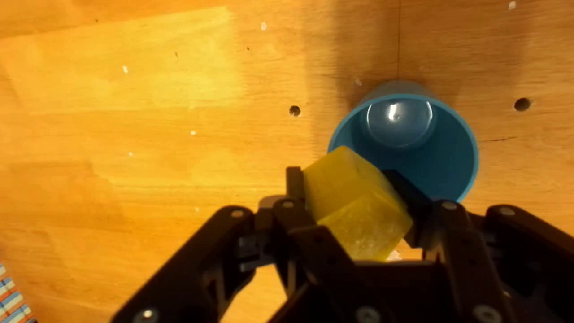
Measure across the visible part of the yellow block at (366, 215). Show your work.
Real span ≈ 5.2 cm
Endpoints: (315, 162), (396, 245)
Apparent span = √((396 − 315)² + (245 − 162)²) = 116 px
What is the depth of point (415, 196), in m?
0.136
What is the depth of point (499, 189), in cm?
25.3
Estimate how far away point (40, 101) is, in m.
0.364
